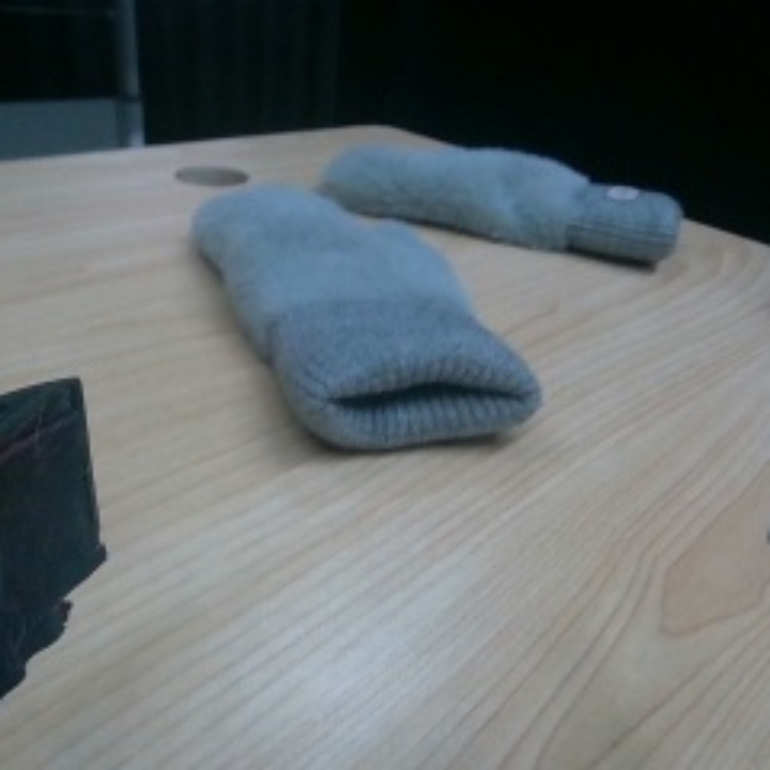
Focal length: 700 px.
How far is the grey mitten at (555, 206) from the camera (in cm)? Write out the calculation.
Physical size: about 21.0 cm
Endpoints: (336, 161), (678, 231)
Size in pixels = sqrt((678 - 336)^2 + (231 - 161)^2) = 349 px
Distance = focal length * physical size / size in pixels = 700 * 21.0 / 349 = 42.1 cm
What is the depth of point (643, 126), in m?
0.642
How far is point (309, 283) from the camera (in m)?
0.268
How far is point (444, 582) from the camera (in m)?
0.183
